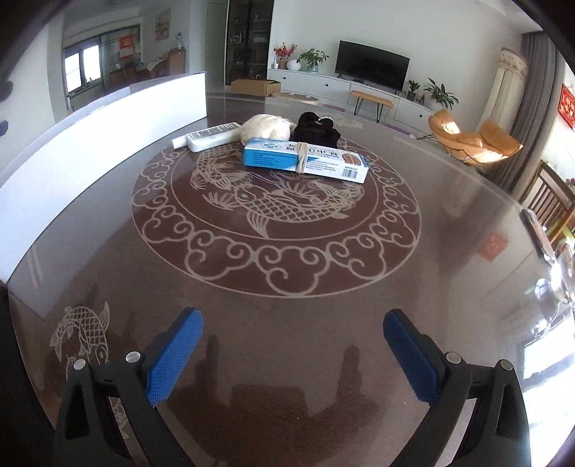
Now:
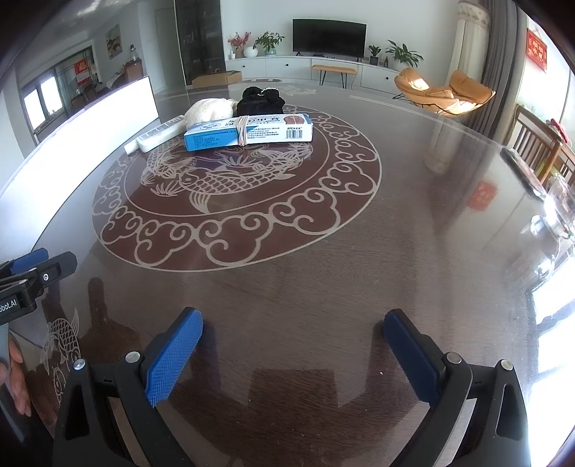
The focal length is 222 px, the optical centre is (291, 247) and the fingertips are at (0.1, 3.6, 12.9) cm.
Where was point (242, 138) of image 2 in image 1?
[301, 166]
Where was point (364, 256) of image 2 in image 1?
[402, 304]
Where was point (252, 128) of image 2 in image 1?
[313, 159]
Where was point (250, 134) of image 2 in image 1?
[309, 164]
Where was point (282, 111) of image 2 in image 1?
[336, 144]
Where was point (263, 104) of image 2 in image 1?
[323, 135]
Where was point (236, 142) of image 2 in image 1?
[294, 168]
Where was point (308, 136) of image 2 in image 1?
[362, 178]
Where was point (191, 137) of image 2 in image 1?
[251, 152]
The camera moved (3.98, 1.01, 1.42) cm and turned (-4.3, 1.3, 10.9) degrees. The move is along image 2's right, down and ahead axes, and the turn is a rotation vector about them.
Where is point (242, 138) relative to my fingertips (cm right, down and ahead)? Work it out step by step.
Match in image 1: (301, 166)
Lens distortion: too large to triangulate
Depth by eye ≈ 21.4 cm
Right of the camera ≈ -5.3 cm
Down from the camera ≈ -11.7 cm
From the fingertips = (right, down, depth) - fingertips = (-5.3, -11.7, 21.4) - (0.1, 3.6, 12.9) = (-5.4, -15.3, 8.5) cm
Between the fingers? no
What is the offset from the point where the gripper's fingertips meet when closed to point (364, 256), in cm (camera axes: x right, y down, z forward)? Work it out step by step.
Match in image 1: (402, 304)
Lens distortion: too large to triangulate
Depth by eye ≈ 14.1 cm
Right of the camera ≈ 4.8 cm
Down from the camera ≈ 0.6 cm
From the fingertips = (right, down, depth) - fingertips = (4.8, 0.6, 14.1) - (0.1, 3.6, 12.9) = (4.7, -3.0, 1.2) cm
Between the fingers? no
